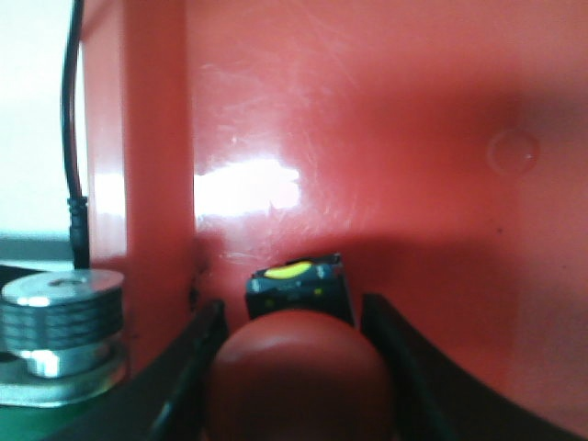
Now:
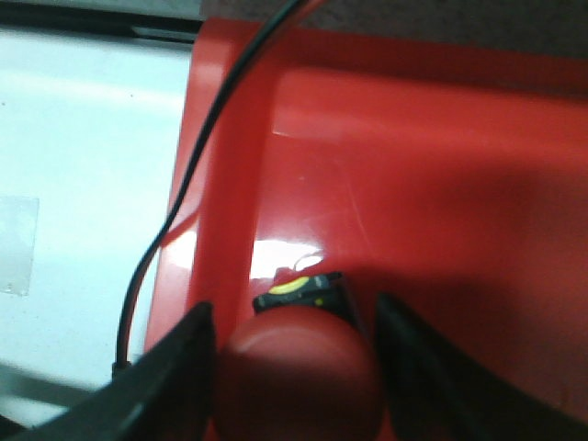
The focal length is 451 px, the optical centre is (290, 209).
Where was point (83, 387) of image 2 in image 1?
[39, 249]
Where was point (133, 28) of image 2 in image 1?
out of view
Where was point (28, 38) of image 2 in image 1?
out of view
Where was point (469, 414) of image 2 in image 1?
on the gripper
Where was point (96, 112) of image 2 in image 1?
out of view
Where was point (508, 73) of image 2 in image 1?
out of view
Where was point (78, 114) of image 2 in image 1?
out of view
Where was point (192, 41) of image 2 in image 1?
out of view
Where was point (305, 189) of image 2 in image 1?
out of view
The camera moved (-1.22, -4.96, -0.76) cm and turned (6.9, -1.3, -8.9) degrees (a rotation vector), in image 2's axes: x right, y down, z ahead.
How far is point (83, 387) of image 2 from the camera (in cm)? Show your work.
Same point in image 1: (39, 249)
Lens distortion: small
With the camera's turn undone = (39, 249) rotated by (-6.9, 1.3, 8.9) degrees = (42, 265)
Shift in y = 265 − 387 = -122 px
Pixels from centre = 265 − 209 = 56 px
Depth = (focal length × move down − pixels from centre × move ahead) ÷ shift = (451 × (-4.96) − 56 × (-0.76)) ÷ (-122) = (-2236.96 − (-42.56)) ÷ (-122) = -2194.4 ÷ (-122) = 18.0 cm
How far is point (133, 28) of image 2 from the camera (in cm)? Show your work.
Same point in image 1: out of view, so can't triangulate
Depth ≈ 18.6 cm
